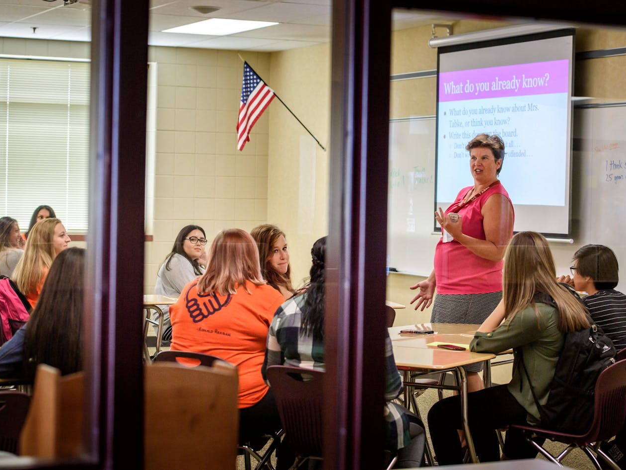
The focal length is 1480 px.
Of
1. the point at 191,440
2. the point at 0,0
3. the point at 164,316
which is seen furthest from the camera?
the point at 164,316

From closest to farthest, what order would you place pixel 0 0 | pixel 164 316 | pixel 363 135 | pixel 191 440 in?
pixel 363 135
pixel 191 440
pixel 0 0
pixel 164 316

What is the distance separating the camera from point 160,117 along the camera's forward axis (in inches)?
229

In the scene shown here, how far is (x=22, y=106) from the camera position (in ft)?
16.4

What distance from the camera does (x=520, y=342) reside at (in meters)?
6.16

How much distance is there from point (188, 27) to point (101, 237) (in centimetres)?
278

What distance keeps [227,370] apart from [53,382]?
4.26 ft

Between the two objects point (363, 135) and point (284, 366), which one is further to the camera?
point (284, 366)

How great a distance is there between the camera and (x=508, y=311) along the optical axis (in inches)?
253

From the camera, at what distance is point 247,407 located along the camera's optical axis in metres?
5.96

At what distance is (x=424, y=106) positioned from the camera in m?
6.61

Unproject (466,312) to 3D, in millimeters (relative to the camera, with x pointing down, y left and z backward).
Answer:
(383, -762, -7368)

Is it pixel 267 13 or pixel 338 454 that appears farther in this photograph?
pixel 267 13

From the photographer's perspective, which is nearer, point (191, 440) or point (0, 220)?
point (191, 440)

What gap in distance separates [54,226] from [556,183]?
12.5 feet

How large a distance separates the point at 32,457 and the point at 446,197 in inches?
166

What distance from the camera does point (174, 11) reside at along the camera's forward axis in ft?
17.8

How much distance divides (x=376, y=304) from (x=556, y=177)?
4.49 metres

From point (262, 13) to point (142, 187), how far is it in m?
2.99

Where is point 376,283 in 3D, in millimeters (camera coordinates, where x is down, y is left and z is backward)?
(110, -143, -3348)

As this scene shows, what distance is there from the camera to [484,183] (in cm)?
701

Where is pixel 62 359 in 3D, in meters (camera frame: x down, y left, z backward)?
(0.28, 0.56, -3.30)

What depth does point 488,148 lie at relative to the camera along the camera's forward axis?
708 centimetres
